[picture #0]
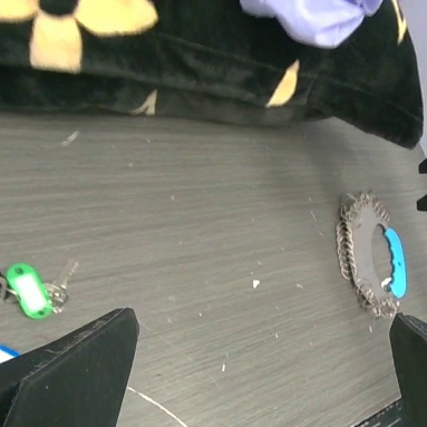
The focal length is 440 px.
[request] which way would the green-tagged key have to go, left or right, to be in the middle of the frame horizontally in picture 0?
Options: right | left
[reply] right
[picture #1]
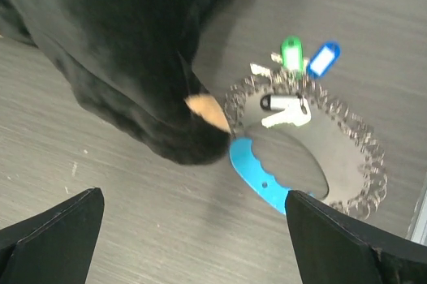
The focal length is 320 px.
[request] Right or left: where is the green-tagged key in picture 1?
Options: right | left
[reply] right
